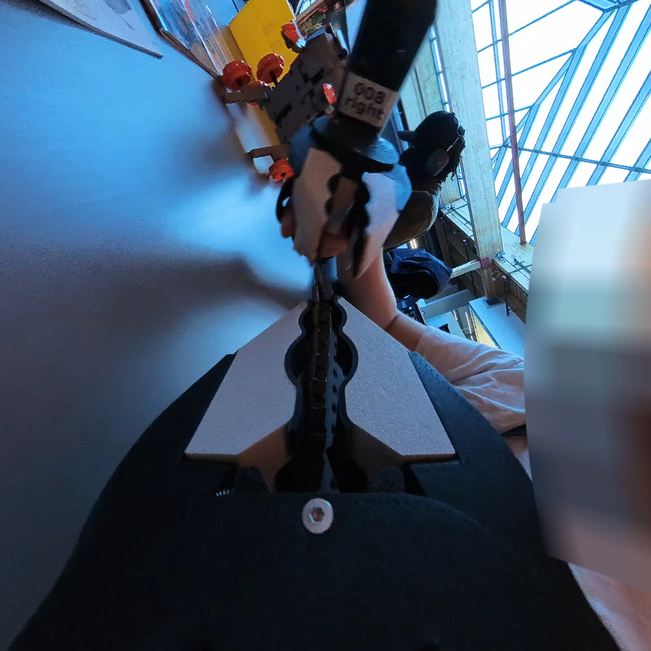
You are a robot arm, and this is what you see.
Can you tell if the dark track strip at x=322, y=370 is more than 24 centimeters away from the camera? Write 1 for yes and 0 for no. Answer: 0
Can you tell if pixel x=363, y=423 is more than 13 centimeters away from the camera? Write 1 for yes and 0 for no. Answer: 0
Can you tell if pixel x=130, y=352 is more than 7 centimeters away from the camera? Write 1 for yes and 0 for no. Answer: 1
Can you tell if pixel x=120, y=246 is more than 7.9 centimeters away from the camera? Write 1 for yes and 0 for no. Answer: 1
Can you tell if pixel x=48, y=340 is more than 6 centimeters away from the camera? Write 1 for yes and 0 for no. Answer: 1
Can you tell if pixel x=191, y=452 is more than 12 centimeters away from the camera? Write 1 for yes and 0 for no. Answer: 0
